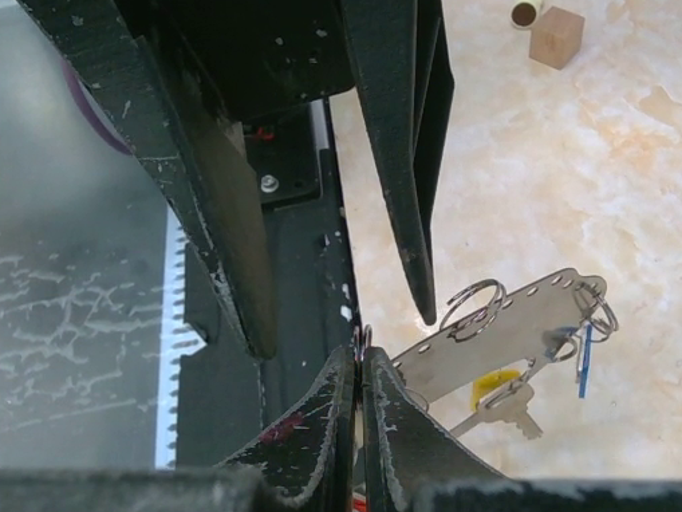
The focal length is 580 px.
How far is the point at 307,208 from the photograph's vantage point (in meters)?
0.428

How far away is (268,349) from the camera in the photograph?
0.145m

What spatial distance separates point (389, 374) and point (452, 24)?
1.513ft

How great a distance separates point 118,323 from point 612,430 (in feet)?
1.045

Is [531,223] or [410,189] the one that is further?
[531,223]

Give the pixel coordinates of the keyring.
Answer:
(505, 322)

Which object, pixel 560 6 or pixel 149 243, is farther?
pixel 560 6

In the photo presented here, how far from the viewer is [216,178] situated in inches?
5.48

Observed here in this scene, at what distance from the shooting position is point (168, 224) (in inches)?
17.38

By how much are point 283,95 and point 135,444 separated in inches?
10.37

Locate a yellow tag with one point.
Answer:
(492, 385)

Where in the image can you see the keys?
[512, 420]

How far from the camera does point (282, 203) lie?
1.414 feet

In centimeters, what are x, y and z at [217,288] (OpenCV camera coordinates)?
(-2.9, 0.8, 13.9)

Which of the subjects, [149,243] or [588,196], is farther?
[149,243]

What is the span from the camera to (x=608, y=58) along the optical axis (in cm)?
45.0

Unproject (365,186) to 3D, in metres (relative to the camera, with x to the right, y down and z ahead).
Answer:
(0.019, -0.051, 0.430)

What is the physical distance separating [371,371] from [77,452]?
30.4cm

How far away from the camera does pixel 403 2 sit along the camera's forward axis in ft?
0.366

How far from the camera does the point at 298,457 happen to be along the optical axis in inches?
3.09

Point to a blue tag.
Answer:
(584, 354)
